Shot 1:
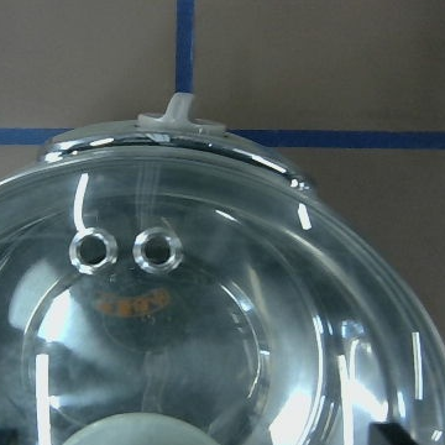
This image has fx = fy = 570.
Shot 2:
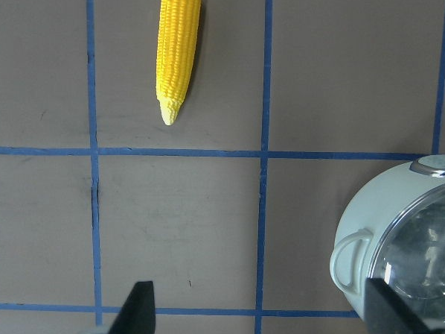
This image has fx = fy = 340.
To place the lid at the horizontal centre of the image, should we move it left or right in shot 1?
Right.
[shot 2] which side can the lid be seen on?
Right.
